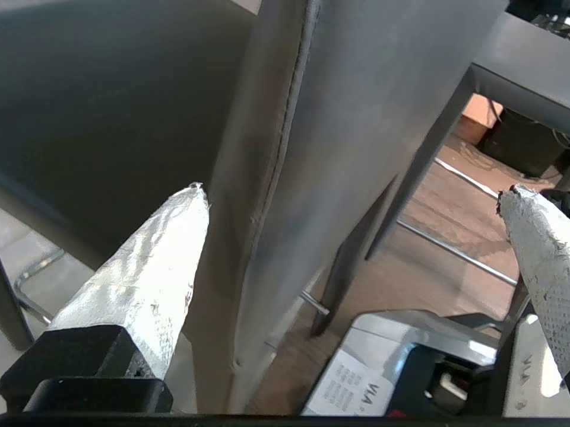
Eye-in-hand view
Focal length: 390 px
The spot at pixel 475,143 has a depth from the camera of 1.569 metres.
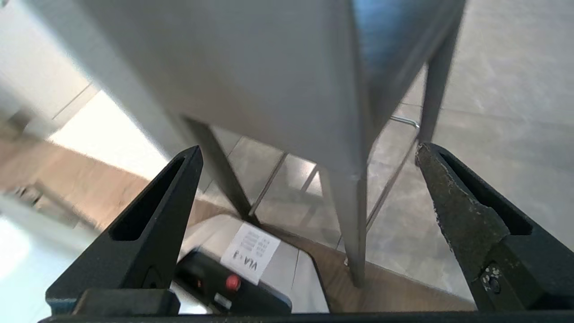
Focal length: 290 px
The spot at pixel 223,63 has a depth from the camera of 0.294 metres.
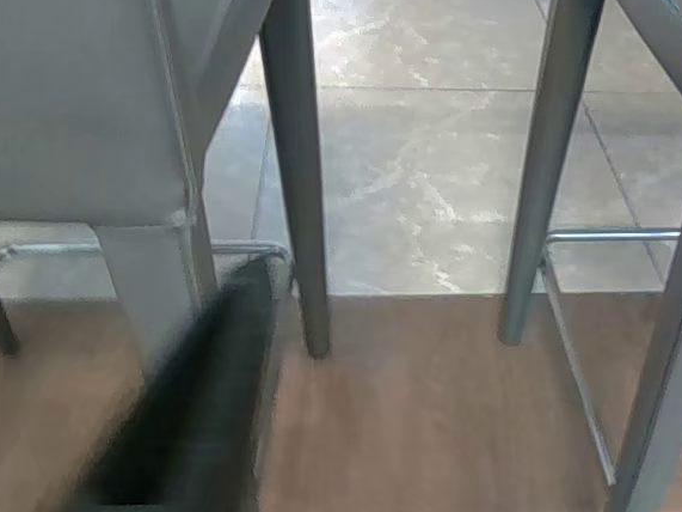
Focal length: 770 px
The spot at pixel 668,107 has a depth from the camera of 1.508 metres.
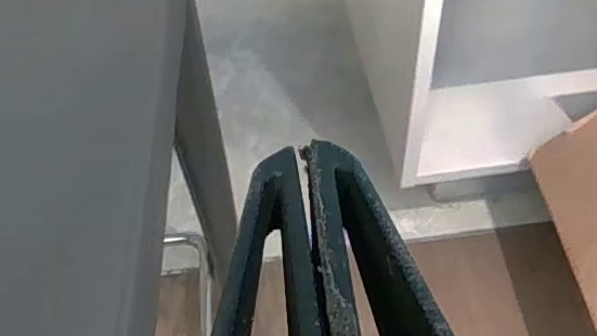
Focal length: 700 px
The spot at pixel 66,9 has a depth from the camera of 0.374 metres.
